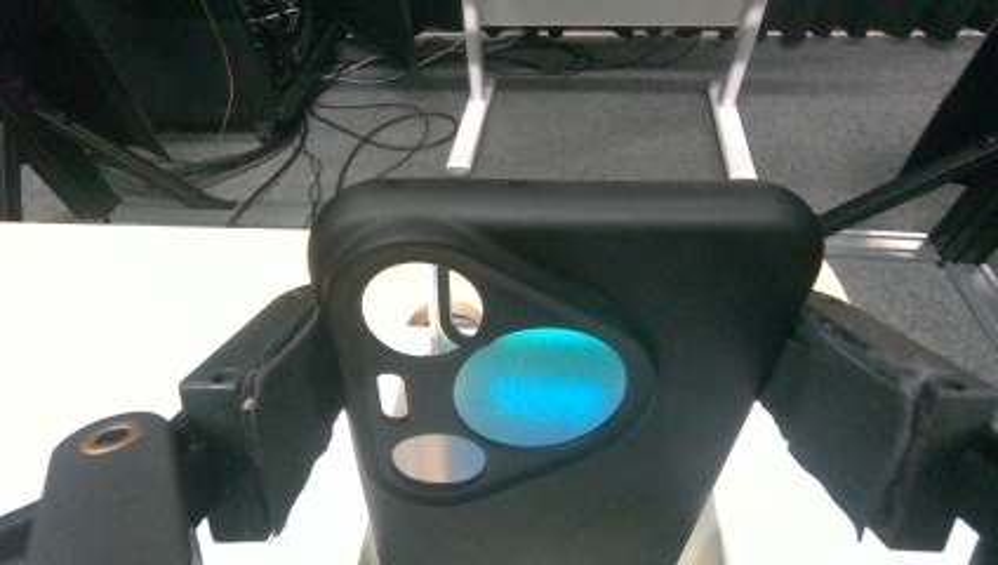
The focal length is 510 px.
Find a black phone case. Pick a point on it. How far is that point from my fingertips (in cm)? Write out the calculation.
Where the fingertips would meet: pixel (538, 311), depth ≈ 11.2 cm
Black phone case: pixel (566, 389), depth ≈ 8.4 cm
Forward = object depth - fingertip depth = 8.4 - 11.2 = -2.8 cm
Right of the fingertips ≈ 0.2 cm
Down from the fingertips ≈ 1.1 cm
Total distance = √(forward² + right² + down²) = √((-2.8)² + 0.2² + 1.1²) = 3.0 cm
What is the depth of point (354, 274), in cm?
7.4
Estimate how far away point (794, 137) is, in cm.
145.4
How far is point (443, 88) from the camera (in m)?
1.70
